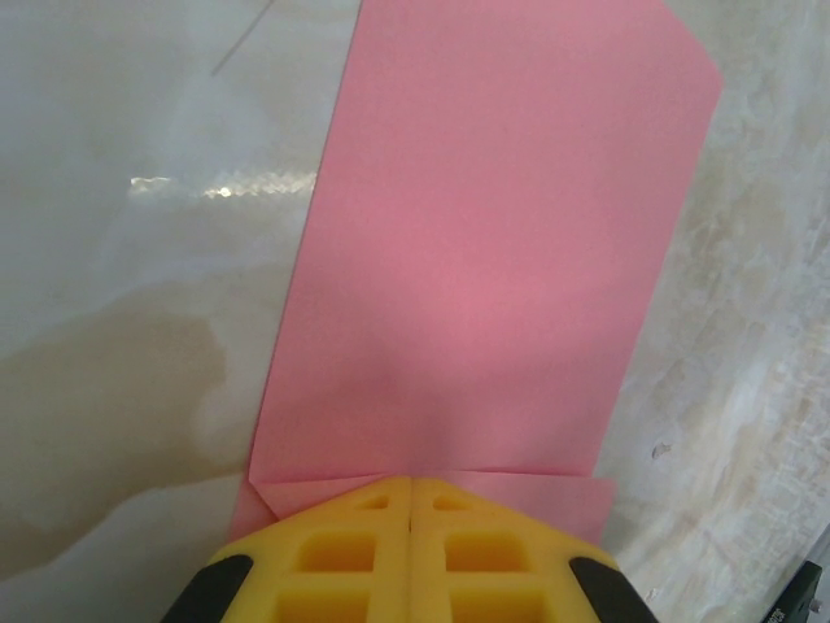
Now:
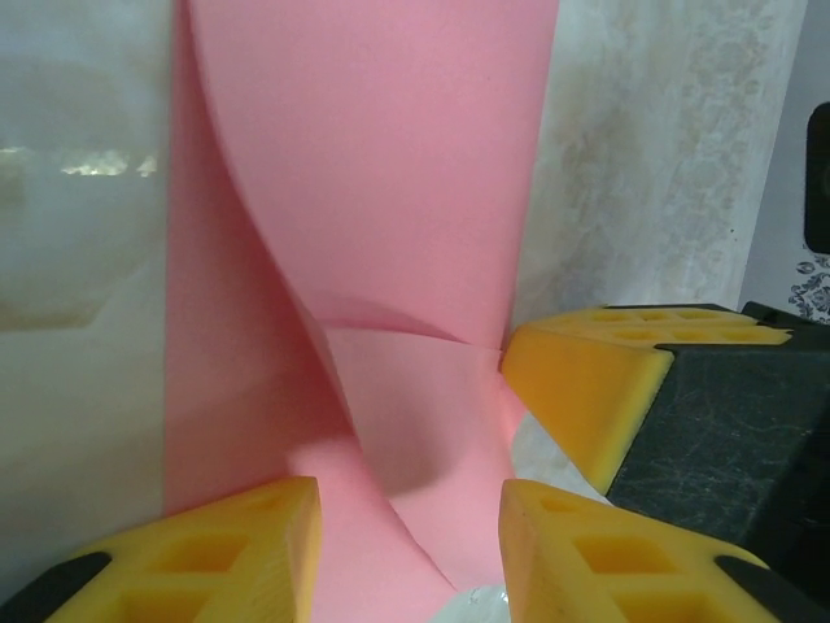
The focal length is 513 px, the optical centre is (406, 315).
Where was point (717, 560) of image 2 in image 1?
on the gripper
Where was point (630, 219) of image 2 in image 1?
[767, 287]
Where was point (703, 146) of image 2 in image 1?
out of view
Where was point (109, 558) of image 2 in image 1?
on the gripper
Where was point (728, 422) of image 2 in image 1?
out of view
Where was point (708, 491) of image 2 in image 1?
out of view
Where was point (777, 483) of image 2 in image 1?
out of view
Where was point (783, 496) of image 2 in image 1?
out of view
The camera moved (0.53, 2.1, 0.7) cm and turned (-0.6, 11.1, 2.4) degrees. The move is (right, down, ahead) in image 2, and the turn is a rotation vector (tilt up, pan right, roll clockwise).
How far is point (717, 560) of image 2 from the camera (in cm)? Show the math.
Match in image 1: it moves with the camera, so can't triangulate
Depth by eye ≈ 6.3 cm
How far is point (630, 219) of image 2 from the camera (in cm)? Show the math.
Match in image 1: (767, 287)
Lens distortion: small
With the camera's turn undone = (767, 287) rotated by (0.6, -11.1, -2.4) degrees = (634, 273)
Parallax in y = 273 − 219 = 54 px
Pixels from centre = 273 − 315 = -42 px
Depth = (focal length × move down − pixels from centre × move ahead) ÷ parallax = (513 × 2.1 − (-42) × 0.7) ÷ 54 = (1077.3 − (-29.4)) ÷ 54 = 1106.7 ÷ 54 = 20.5 cm
